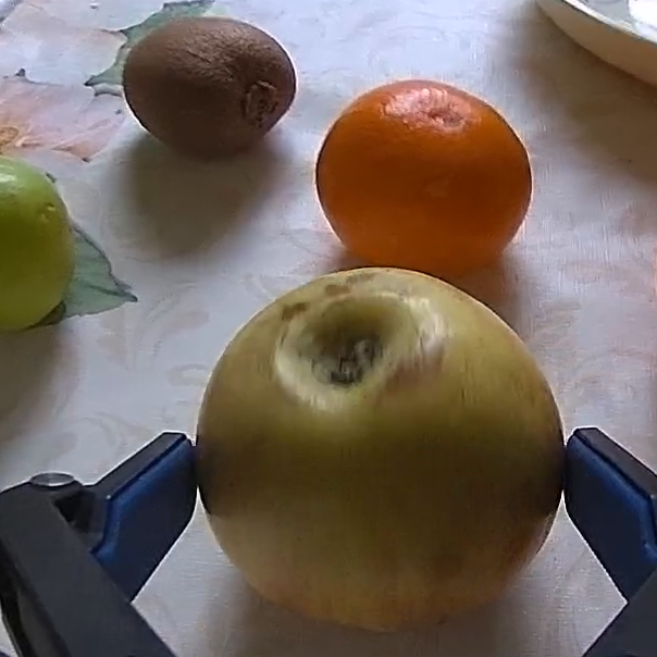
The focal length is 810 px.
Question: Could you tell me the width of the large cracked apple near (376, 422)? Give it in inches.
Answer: 2.4 inches

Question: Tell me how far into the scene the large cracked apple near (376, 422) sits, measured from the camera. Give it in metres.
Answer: 0.122 metres

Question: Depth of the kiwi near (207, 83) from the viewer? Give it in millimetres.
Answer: 242 millimetres

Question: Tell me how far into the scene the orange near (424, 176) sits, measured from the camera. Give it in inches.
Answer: 7.9 inches

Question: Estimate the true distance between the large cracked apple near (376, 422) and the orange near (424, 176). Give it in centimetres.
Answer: 9.3 centimetres

